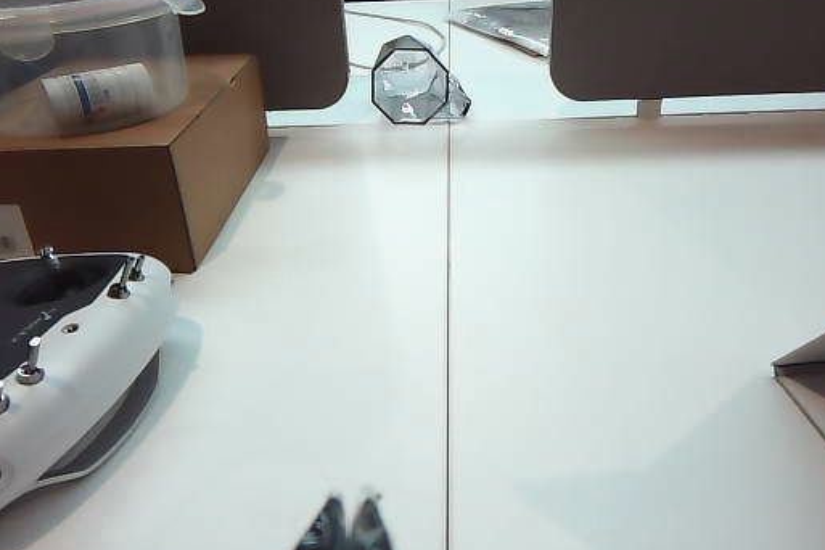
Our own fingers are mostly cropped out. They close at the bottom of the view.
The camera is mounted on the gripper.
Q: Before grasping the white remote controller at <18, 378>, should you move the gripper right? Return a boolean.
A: False
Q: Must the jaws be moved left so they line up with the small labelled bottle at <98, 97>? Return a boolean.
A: True
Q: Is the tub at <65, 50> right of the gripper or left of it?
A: Left, I think.
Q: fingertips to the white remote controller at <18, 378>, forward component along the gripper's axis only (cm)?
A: 15.9 cm ahead.
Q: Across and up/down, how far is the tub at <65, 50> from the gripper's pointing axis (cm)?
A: To center the tub at <65, 50> on the tool axis, the gripper moves 21.4 cm left and 4.0 cm down.
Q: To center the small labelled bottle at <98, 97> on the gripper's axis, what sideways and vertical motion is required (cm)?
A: The sideways and vertical offset from the gripper's axis to the small labelled bottle at <98, 97> is 20.1 cm left and 7.0 cm down.
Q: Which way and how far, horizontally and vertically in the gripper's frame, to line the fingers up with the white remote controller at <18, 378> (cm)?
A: It's 15.2 cm left and 11.0 cm down in the gripper's frame.
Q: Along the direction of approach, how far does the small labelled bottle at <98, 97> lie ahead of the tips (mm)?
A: 383 mm forward.
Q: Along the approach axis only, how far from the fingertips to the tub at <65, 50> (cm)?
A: 38.2 cm from the fingertips.
